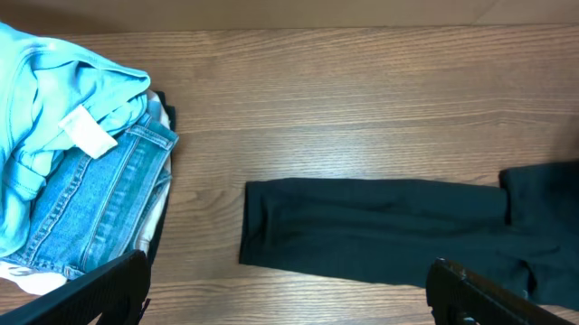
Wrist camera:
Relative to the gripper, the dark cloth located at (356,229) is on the right.
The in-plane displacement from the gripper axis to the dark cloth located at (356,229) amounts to 9.7 centimeters right and 20.4 centimeters down.
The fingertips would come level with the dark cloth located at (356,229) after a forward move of 27.2 centimeters.
